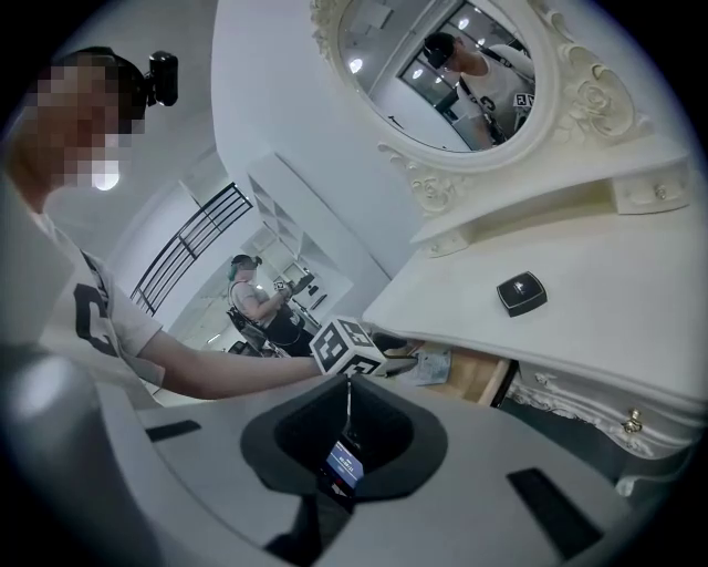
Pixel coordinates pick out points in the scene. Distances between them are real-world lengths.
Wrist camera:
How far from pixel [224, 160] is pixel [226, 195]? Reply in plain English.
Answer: The estimated distance from pixel [224, 160] to pixel [226, 195] is 3.0 ft.
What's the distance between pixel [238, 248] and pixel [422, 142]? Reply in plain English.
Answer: A string stretched from pixel [238, 248] to pixel [422, 142] would measure 10.8 ft.
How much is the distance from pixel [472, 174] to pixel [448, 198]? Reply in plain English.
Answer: As the crow flies, pixel [472, 174] to pixel [448, 198] is 0.4 ft.
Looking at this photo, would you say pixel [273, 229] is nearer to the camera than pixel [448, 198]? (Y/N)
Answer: N
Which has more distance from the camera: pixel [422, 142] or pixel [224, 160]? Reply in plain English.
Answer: As for pixel [224, 160] and pixel [422, 142], the farther away is pixel [224, 160].
